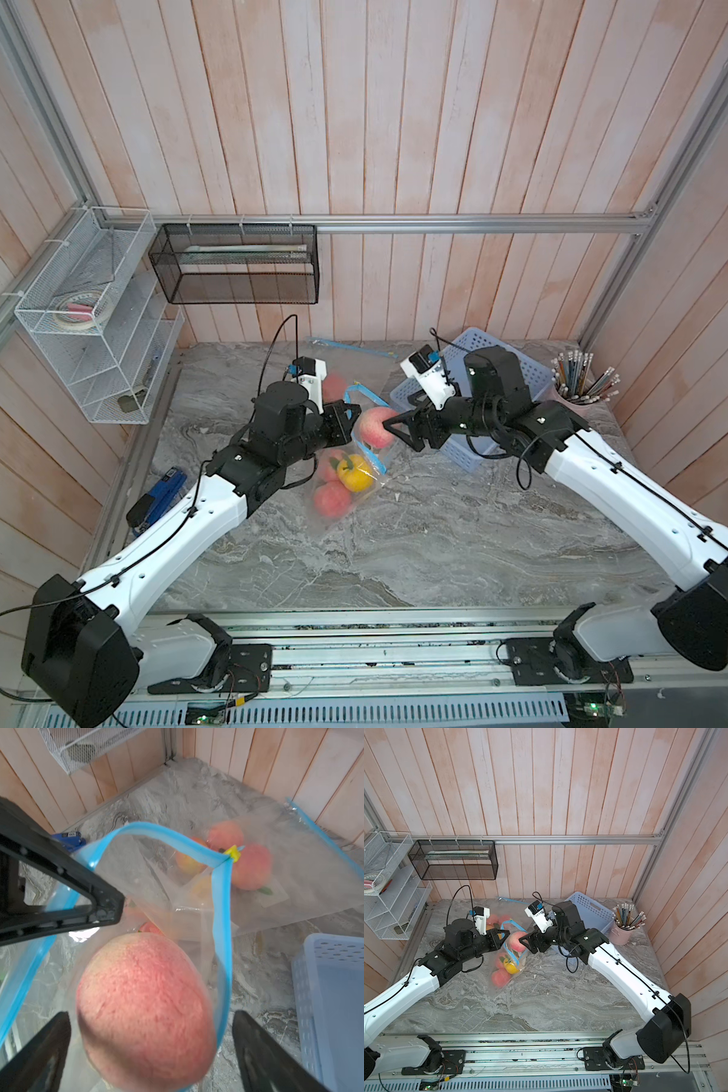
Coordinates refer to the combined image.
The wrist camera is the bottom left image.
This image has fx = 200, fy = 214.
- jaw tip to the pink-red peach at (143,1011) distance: 0.018 m
